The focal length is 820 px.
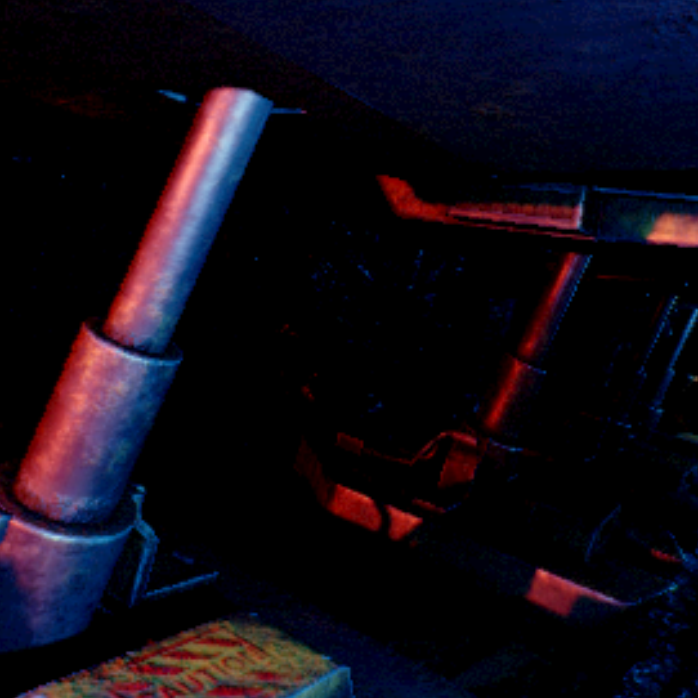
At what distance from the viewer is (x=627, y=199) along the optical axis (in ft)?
11.8

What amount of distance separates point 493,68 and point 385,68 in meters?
0.23

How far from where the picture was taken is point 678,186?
3431 millimetres

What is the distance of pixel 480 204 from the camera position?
12.7ft

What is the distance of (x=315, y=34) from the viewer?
1500 millimetres

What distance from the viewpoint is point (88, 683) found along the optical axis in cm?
193

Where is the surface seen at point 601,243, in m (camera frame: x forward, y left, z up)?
(3.76, -1.21, 0.52)

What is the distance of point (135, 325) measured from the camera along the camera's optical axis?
84.0 inches

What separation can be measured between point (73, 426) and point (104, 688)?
59cm

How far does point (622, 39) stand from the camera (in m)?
1.36

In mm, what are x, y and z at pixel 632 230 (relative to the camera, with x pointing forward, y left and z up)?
(3581, -1293, 554)

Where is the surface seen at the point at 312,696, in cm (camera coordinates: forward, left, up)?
(216, 7, -81)

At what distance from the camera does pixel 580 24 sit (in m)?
1.31

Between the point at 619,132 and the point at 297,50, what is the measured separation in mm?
858

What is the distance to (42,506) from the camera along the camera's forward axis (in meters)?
2.20

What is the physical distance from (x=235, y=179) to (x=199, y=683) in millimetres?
1174
